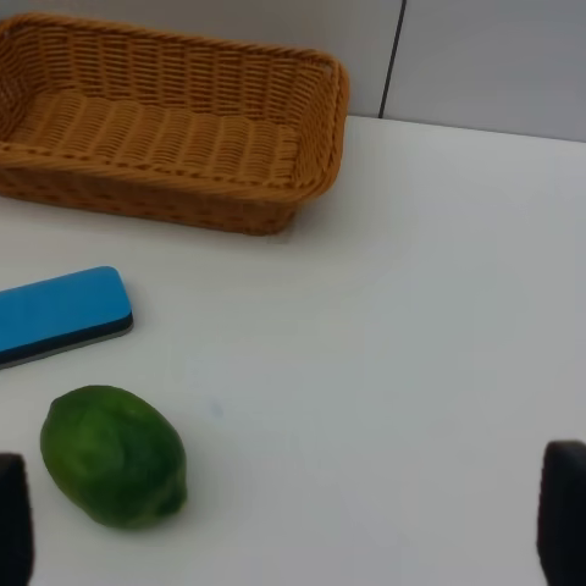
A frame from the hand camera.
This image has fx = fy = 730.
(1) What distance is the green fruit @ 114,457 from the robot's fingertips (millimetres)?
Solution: The green fruit @ 114,457 is 251 millimetres away.
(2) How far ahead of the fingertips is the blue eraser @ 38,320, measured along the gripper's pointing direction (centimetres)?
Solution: About 32.1 centimetres along the axis.
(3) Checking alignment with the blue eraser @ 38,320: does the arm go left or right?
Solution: Going by the photo, left.
